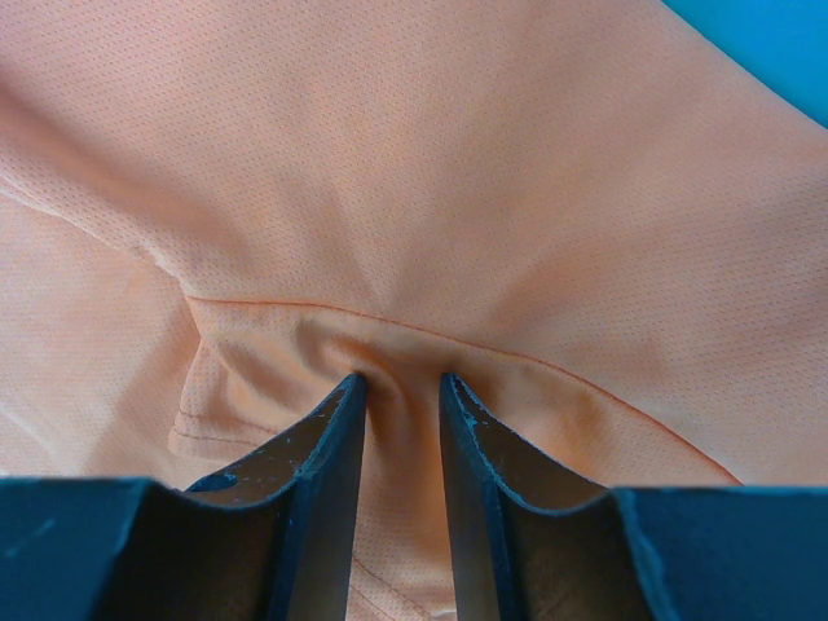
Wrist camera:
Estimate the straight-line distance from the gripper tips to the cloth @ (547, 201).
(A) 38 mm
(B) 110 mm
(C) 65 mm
C
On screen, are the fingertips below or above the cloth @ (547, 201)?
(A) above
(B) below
B
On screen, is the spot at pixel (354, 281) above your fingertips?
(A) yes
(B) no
A
